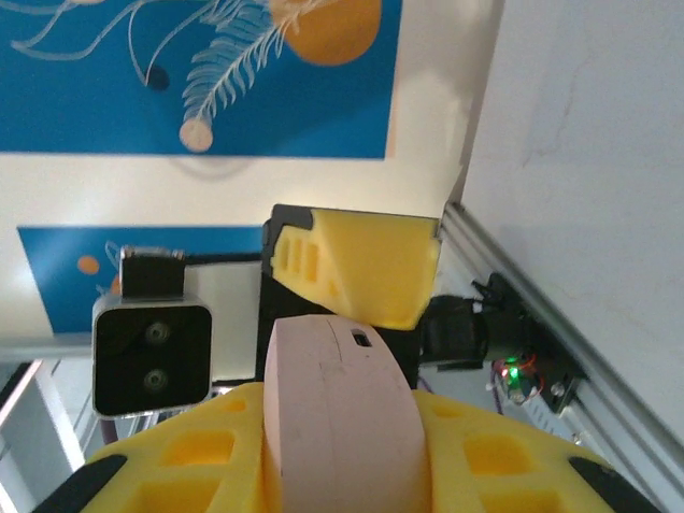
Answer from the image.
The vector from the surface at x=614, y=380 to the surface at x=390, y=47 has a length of 52.5 cm.
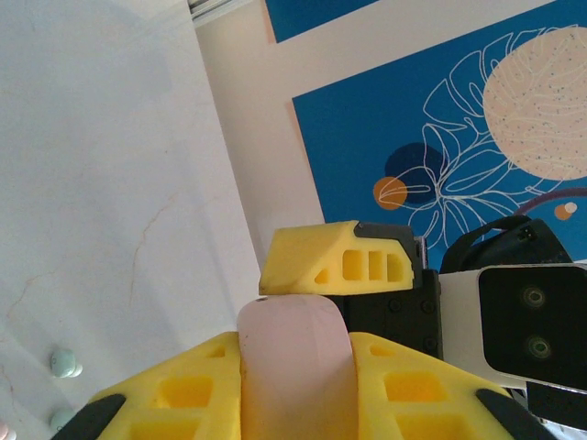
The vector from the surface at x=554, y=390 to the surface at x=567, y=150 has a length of 60.5 cm.
